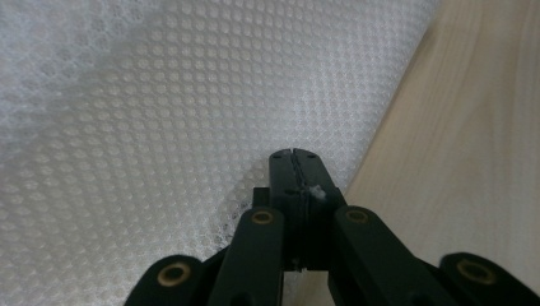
how much farther pixel column 361, row 79 is than pixel column 234, row 264 = 2.2 inches.
pixel column 107, row 55 observed depth = 3.1 inches.
distance from camera to pixel column 465, row 14 = 5.8 inches.
true distance pixel column 78, row 249 to pixel column 361, row 79 = 4.5 inches.
pixel column 70, row 91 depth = 3.1 inches.
distance camera to pixel column 83, row 74 = 3.1 inches.
3D dist pixel column 83, row 74 to pixel column 107, row 55 = 0.3 inches.
